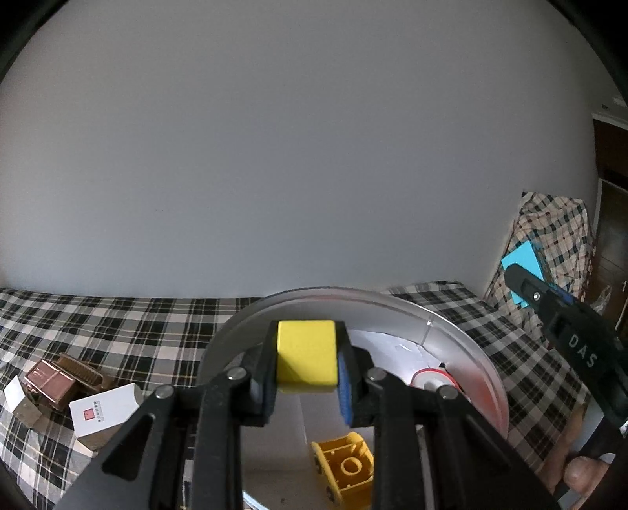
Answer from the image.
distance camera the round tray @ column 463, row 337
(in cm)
The depth is 21.3 cm.
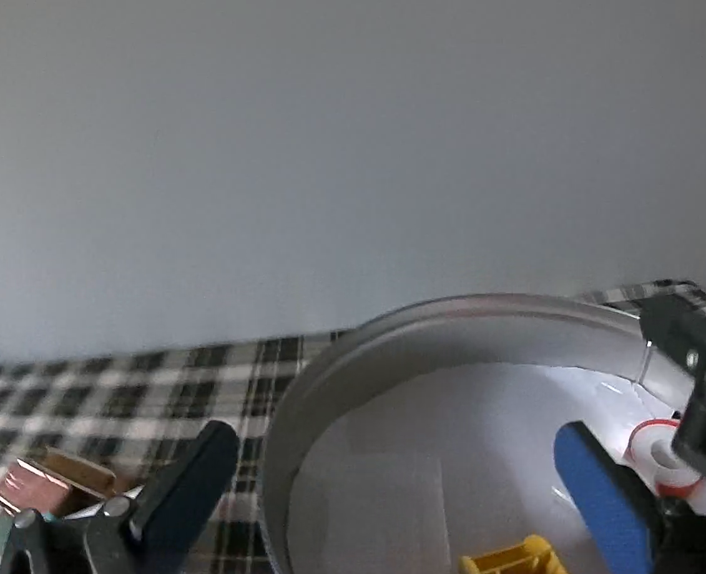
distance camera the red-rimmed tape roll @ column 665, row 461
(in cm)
The depth is 14.1 cm.
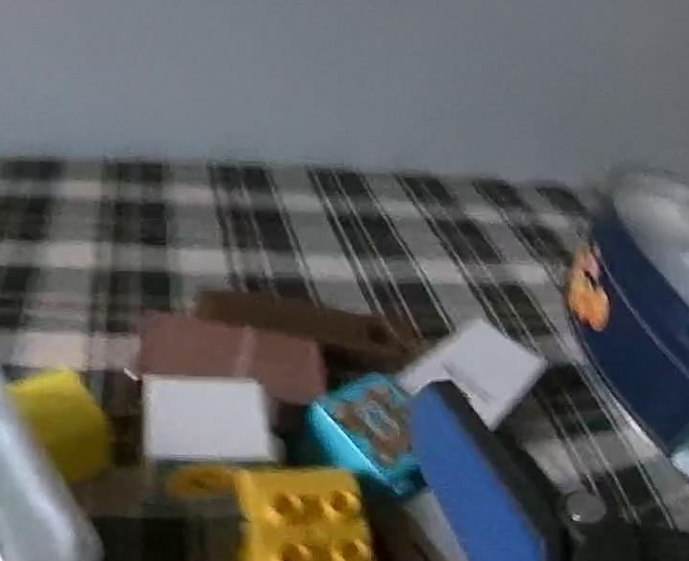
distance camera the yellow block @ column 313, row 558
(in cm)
The depth is 14.2 cm.
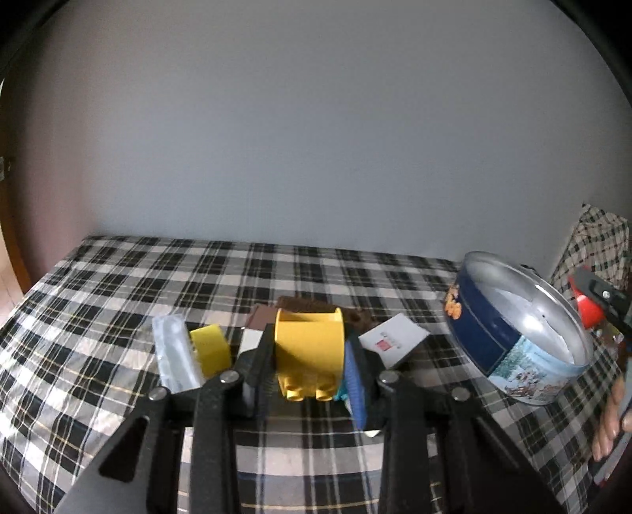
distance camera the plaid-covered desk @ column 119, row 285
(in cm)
The depth is 24.6 cm.
